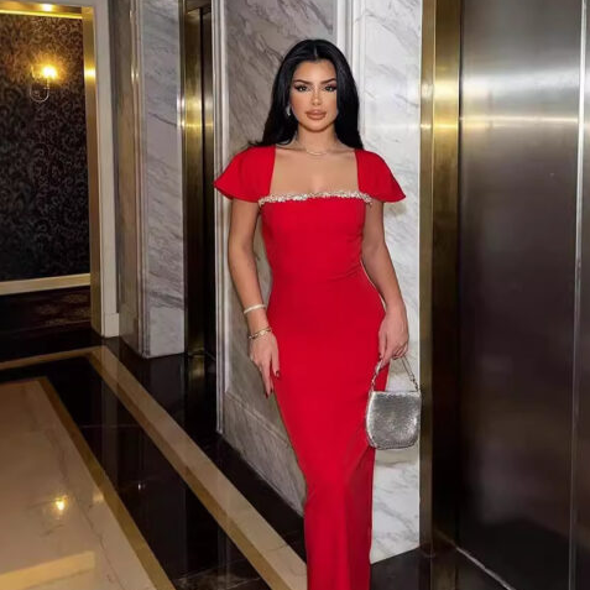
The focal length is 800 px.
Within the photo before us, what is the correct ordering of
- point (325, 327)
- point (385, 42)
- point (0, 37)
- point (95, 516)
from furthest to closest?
point (0, 37), point (95, 516), point (385, 42), point (325, 327)

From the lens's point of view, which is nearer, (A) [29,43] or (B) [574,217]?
(B) [574,217]

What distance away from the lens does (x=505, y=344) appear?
2836mm

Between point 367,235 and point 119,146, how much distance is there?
4322mm

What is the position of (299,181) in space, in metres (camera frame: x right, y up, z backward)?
(0.01, 0.32, -2.27)

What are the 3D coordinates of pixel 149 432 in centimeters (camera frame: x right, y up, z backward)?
(-82, -77, -452)

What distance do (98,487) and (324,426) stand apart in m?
1.88

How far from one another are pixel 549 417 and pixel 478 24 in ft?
4.53

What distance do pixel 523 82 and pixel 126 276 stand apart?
171 inches

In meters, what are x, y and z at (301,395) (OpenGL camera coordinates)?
(0.02, -0.29, -2.29)

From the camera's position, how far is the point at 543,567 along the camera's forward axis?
108 inches

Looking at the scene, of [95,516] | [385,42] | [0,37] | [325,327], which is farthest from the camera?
[0,37]

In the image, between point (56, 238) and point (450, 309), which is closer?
point (450, 309)

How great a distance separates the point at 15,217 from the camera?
8.60m

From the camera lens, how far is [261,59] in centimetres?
366

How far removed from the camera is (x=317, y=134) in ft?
7.58

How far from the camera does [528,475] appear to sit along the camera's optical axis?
277 centimetres

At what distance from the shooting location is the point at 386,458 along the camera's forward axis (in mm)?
3063

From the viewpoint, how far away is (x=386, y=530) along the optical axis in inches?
122

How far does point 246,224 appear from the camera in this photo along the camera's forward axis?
232 cm

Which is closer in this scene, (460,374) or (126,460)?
(460,374)

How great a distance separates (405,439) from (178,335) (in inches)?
155

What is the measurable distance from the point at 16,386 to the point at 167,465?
1788 millimetres
